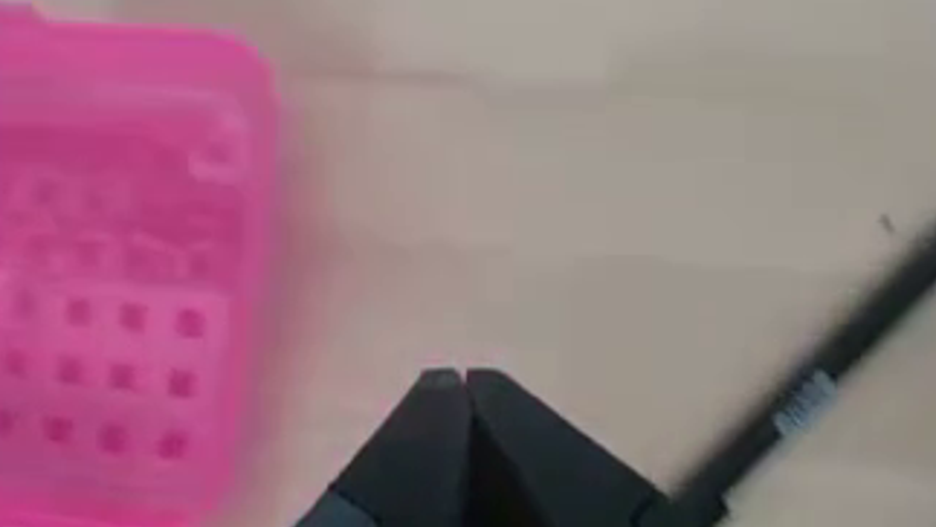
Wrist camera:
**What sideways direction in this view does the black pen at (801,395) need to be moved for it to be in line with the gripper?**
left

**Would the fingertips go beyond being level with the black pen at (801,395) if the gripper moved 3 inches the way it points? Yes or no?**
no

